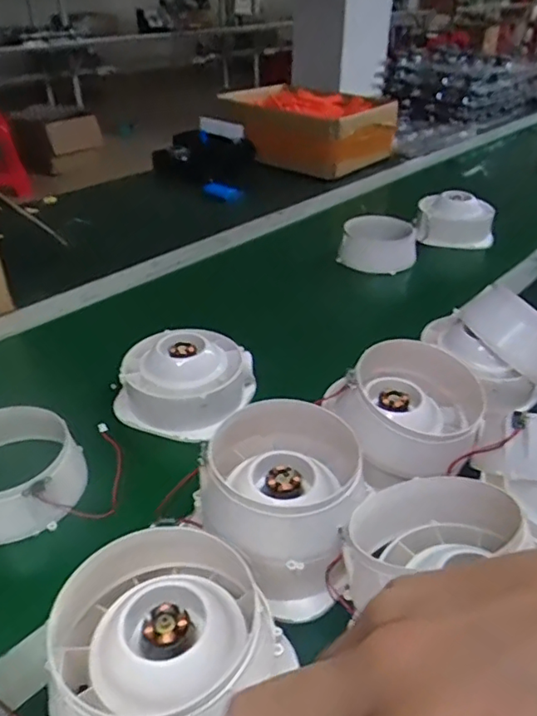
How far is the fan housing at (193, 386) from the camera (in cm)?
62.2
